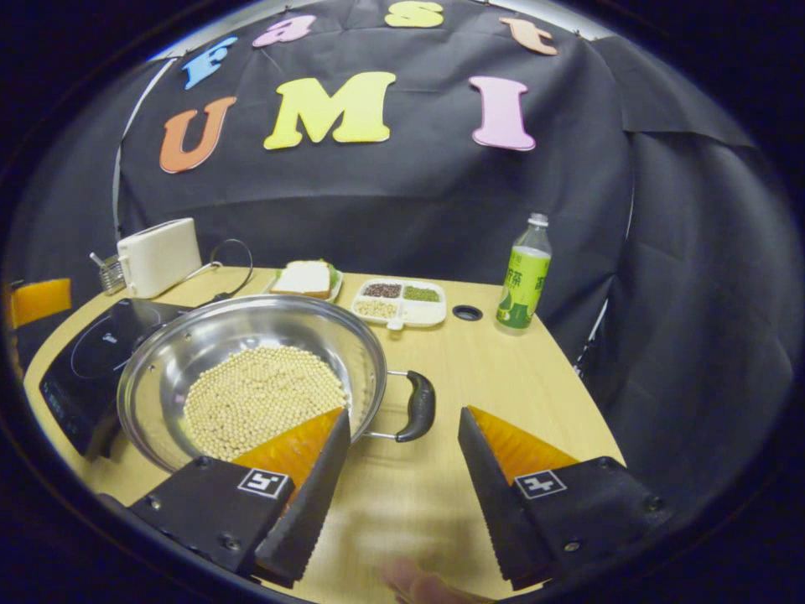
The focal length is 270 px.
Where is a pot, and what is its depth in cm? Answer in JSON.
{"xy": [231, 325], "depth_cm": 29.2}
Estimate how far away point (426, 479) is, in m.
0.20
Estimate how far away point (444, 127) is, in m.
0.56
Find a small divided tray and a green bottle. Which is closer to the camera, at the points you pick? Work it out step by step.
Small divided tray: at (384, 307), depth ~ 47.3 cm
Green bottle: at (529, 261), depth ~ 36.9 cm
Depths: 36.9 < 47.3
Closer to the camera: green bottle
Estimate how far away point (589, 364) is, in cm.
79.4
